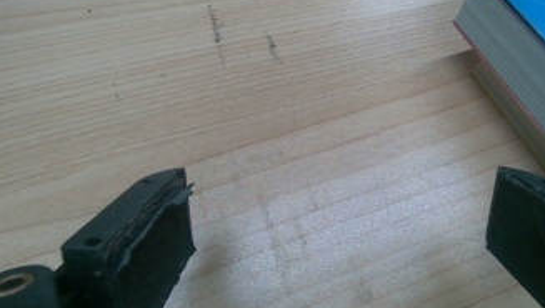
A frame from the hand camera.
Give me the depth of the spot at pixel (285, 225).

approx. 0.116 metres

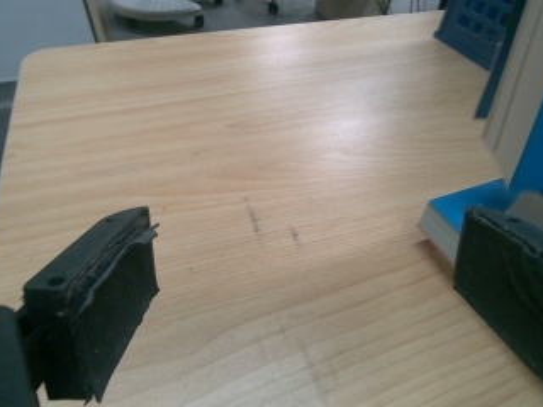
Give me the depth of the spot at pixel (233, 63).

approx. 0.369 metres

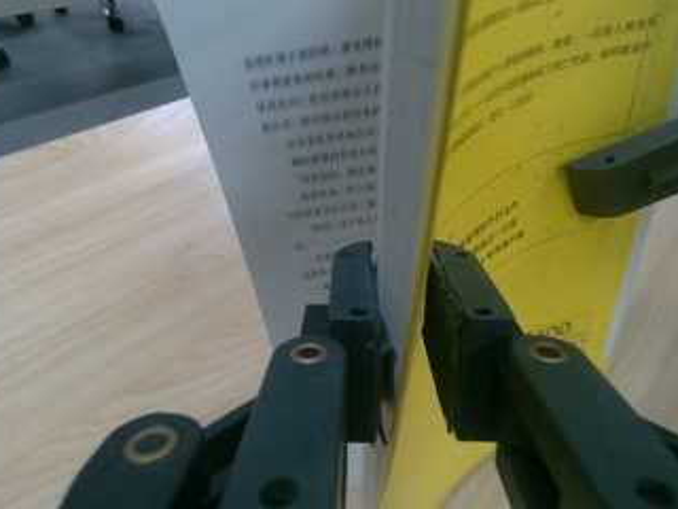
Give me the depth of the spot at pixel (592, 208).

approx. 0.129 metres

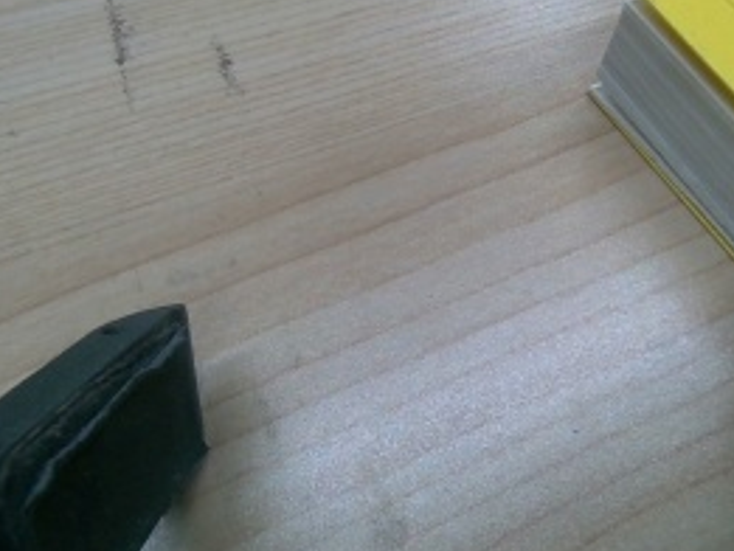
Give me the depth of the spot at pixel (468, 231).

approx. 0.112 metres

